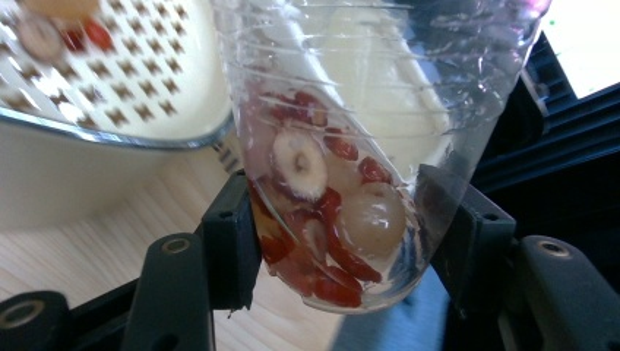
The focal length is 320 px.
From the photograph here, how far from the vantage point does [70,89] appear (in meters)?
0.12

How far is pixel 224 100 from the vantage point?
141 mm

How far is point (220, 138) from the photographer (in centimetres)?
12.8

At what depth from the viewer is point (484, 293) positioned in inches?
2.93

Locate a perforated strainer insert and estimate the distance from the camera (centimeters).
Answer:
[132,73], 13.6 centimeters

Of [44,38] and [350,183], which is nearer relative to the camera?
[350,183]

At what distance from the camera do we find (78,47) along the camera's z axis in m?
0.12

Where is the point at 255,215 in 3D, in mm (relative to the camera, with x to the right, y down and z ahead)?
(-13, 10, 79)

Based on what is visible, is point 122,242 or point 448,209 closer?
point 448,209

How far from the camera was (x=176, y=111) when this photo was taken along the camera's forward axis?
5.60 inches

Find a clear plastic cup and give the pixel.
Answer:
(351, 146)

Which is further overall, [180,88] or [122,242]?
[122,242]

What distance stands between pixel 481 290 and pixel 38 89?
0.15 meters

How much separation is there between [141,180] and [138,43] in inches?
4.52

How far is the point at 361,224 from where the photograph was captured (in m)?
0.07

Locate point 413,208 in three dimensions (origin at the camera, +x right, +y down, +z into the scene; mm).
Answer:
(23, 7, 71)

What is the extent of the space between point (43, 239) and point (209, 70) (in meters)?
0.14

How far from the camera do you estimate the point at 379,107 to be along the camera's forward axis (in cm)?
5.8

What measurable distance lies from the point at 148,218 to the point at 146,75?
4.66 inches
